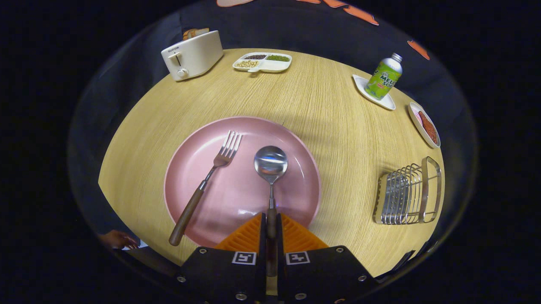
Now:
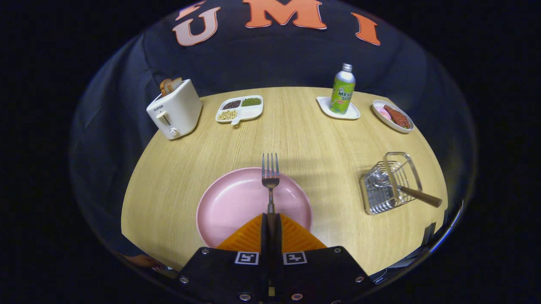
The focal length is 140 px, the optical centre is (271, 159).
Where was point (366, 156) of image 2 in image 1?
[391, 150]
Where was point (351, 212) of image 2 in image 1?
[359, 213]
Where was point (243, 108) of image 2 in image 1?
[267, 61]
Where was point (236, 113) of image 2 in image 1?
[257, 63]
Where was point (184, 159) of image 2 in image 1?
[182, 101]
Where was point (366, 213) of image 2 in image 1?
[372, 220]
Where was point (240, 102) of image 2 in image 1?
[265, 56]
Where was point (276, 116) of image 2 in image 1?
[304, 77]
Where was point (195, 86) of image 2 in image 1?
[221, 37]
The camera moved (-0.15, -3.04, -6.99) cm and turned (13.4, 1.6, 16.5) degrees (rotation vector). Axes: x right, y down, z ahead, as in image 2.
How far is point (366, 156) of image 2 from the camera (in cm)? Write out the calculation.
In image 1: (391, 150)
Lens distortion: too large to triangulate
Depth by eye ~ 29.6 cm
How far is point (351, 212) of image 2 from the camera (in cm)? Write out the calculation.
In image 1: (359, 213)
Lens distortion: too large to triangulate
Depth by eye ~ 22.0 cm
